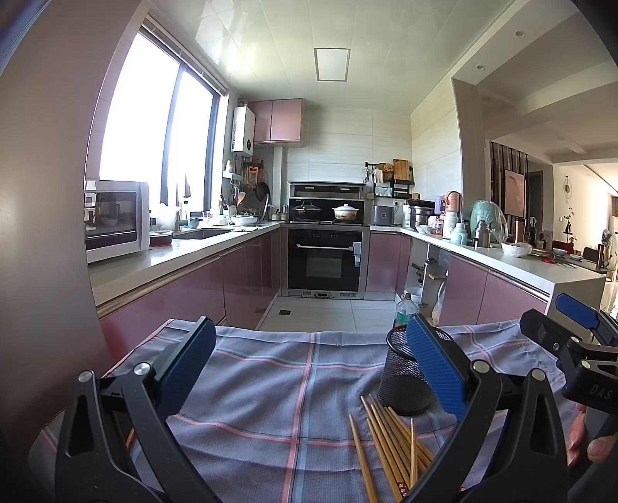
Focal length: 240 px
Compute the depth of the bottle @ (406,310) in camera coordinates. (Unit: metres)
1.753 m.

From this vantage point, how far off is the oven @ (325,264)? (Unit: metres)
2.480 m.

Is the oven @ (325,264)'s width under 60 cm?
Nope.

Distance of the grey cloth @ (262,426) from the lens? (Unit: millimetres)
218 mm.

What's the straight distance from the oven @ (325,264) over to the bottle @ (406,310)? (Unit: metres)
1.009 m.

